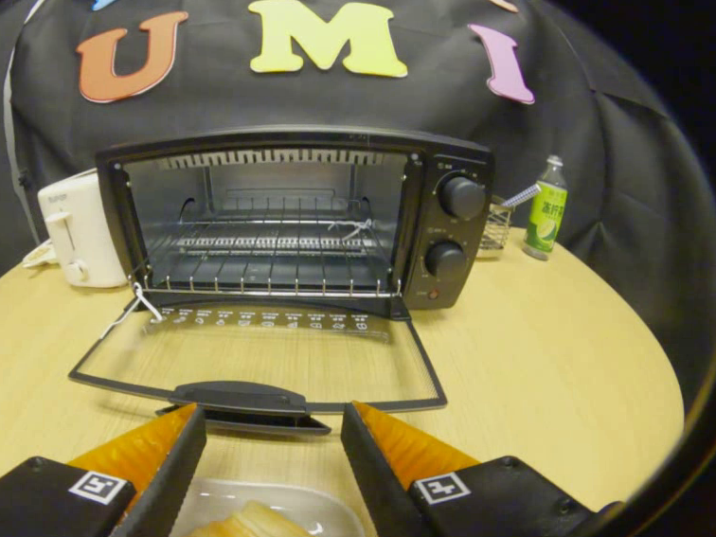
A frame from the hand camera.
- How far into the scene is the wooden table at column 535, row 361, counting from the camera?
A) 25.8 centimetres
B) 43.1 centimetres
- A) 25.8 centimetres
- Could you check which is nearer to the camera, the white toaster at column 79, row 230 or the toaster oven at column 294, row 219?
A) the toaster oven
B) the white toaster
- B) the white toaster
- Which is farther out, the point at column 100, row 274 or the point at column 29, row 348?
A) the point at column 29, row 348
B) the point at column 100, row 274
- B) the point at column 100, row 274
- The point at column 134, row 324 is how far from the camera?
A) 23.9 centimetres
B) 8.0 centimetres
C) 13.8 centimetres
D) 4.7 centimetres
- A) 23.9 centimetres
